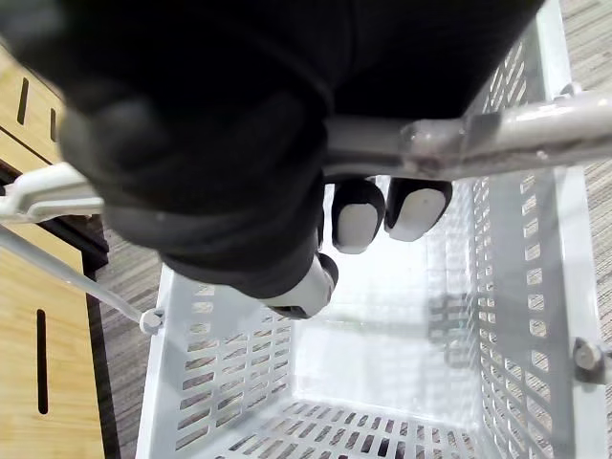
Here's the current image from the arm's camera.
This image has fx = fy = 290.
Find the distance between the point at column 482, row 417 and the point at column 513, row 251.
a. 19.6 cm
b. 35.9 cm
a
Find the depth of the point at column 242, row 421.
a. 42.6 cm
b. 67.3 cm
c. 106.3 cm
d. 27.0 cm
d
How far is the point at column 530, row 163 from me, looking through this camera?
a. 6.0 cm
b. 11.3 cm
a
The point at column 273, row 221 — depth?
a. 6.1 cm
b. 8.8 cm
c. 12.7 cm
a
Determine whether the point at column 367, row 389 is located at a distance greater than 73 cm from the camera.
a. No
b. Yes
a
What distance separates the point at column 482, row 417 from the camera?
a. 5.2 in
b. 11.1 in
b
